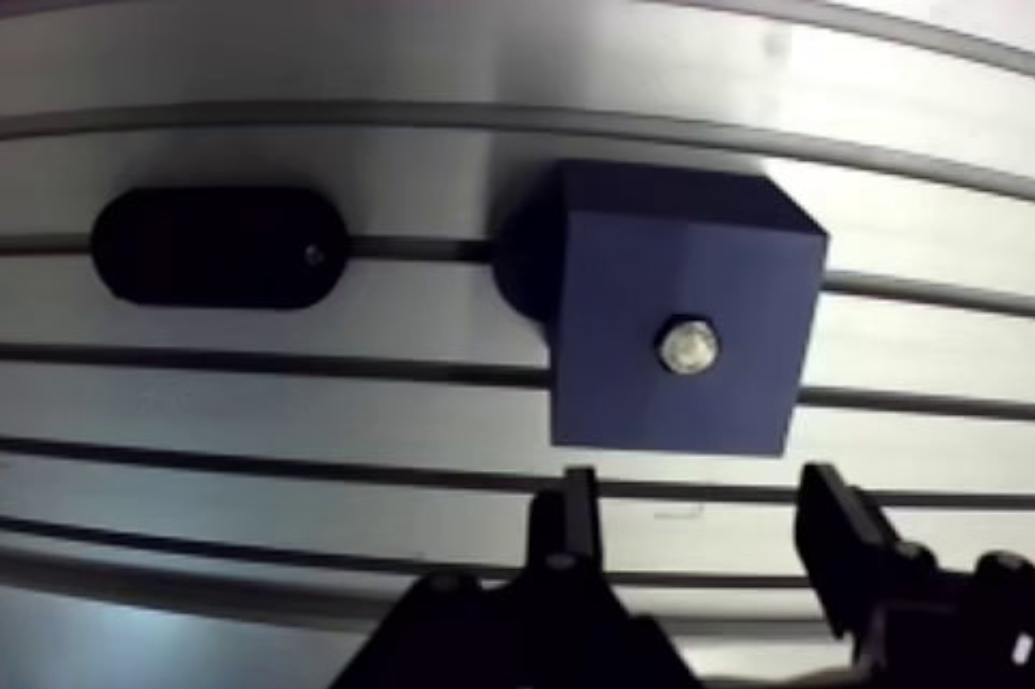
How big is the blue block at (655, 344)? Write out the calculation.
Real span: about 9.1 cm
Endpoints: (647, 448), (669, 169)
Span in the image = sqrt((669 - 647)^2 + (448 - 169)^2) = 280 px
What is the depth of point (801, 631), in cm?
38.8
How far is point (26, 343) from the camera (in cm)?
30.9
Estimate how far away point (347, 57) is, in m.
0.259
